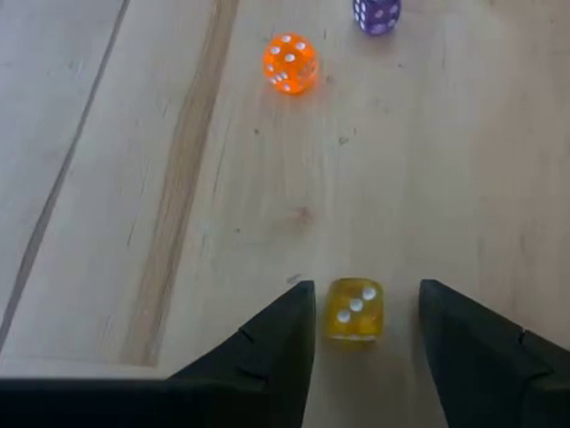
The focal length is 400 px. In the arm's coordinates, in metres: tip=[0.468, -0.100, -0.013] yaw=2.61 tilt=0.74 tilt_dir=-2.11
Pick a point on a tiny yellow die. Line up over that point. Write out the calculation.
Tiny yellow die: pixel (355, 306)
Where the gripper would land: (370, 294)
Offset right in the image ≈ -0.005 m
Offset up in the image ≈ -0.004 m
Image right, in the arm's axes = (cos(yaw), sin(yaw)) = (cos(2.61), sin(2.61)) = (-0.862, 0.507)
Image up, in the arm's axes = (-sin(yaw), cos(yaw)) = (-0.507, -0.862)
Move = offset right · image right + offset up · image up = -0.005 · (-0.862, 0.507) + (-0.004) · (-0.507, -0.862) = (0.006, 0.001) m
New position = tip + move = (0.468, -0.100) + (0.006, 0.001) = (0.474, -0.099) m
Distance to move = √(0.006² + 0.001²) = 0.006 m
Lined up before the move (within 0.02 m)? 0.006 < 0.02, so yes
